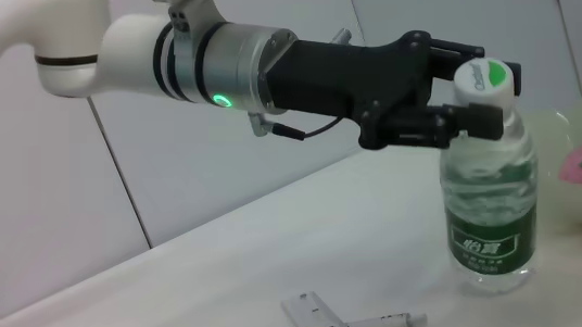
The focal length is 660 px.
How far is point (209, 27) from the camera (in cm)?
41.7
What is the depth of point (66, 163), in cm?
81.8
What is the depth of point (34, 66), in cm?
79.8
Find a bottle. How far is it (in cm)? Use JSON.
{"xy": [489, 177], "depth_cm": 40.6}
